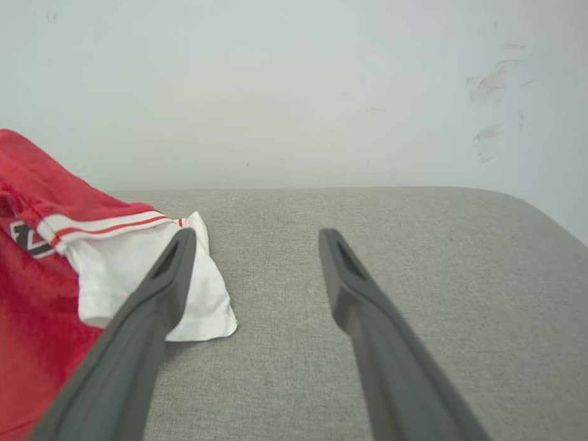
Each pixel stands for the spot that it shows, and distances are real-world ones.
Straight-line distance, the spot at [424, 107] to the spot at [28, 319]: 23.9in.
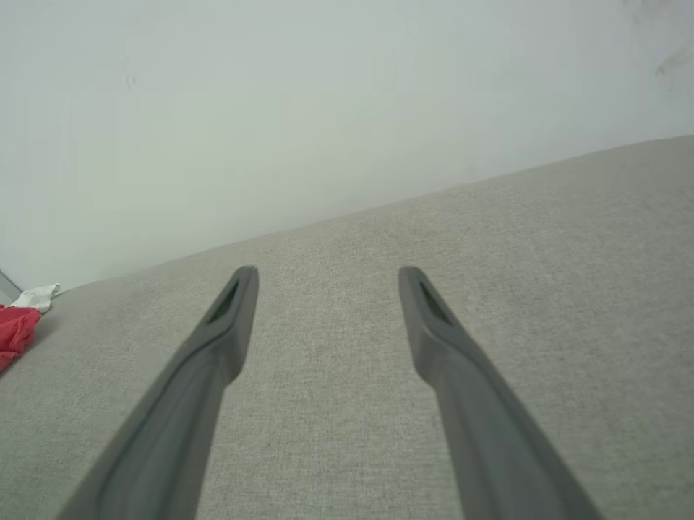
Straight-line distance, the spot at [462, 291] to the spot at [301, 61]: 16.5in.
